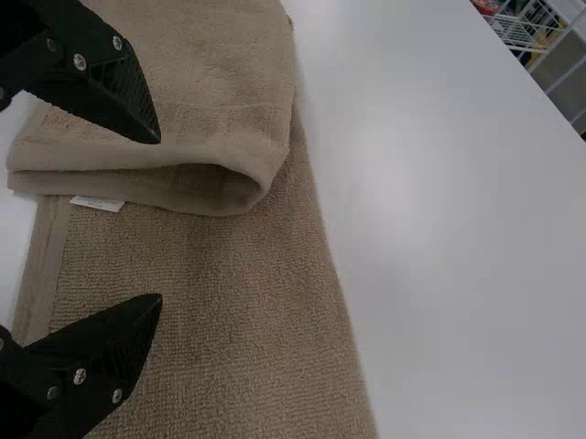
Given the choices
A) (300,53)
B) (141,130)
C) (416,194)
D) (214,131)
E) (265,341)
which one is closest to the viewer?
(141,130)

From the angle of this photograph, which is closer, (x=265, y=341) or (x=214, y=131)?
(x=265, y=341)

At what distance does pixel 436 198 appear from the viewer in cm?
29.5

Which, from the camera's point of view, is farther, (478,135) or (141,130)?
(478,135)

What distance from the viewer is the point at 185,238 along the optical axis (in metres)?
0.215

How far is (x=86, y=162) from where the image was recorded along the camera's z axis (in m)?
0.212

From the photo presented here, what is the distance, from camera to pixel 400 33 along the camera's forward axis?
0.425 metres

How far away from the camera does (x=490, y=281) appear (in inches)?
10.30

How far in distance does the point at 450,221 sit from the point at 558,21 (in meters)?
1.968

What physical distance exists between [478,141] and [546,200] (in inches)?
3.19

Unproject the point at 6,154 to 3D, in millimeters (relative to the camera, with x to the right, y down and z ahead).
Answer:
(-181, -40, 223)

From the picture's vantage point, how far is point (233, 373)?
177 millimetres

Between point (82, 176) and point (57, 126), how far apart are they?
4.3 cm

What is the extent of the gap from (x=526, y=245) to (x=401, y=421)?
0.183m

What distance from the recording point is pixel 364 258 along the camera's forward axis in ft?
0.810

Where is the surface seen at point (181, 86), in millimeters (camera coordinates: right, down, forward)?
(-82, -93, 255)

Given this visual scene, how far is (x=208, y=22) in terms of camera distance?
0.954 ft

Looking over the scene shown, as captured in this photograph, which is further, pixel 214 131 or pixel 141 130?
pixel 214 131

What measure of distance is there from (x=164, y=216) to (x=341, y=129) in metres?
0.168

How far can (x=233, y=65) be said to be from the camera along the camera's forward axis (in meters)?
0.267

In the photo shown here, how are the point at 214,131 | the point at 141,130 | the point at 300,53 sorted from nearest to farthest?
the point at 141,130
the point at 214,131
the point at 300,53

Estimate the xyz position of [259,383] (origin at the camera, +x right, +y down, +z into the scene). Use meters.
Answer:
(-0.018, 0.082, 0.177)

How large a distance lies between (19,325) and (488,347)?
0.266 m
